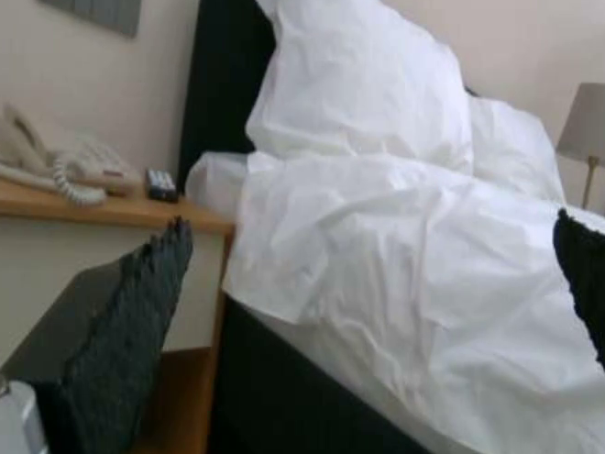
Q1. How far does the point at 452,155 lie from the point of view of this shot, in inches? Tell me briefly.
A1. The point at 452,155 sits 42.5 inches from the camera.

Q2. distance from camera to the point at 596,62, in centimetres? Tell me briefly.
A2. From the lens, the point at 596,62 is about 224.4 centimetres away.

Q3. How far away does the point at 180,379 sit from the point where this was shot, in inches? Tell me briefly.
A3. The point at 180,379 appears at a camera distance of 32.3 inches.

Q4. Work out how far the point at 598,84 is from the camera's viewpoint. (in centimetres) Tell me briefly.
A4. In this image, the depth of the point at 598,84 is roughly 187.8 centimetres.

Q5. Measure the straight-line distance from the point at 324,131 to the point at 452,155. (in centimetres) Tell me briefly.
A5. From the point at 324,131 to the point at 452,155 it is 38.9 centimetres.

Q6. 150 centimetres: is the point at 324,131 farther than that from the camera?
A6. no

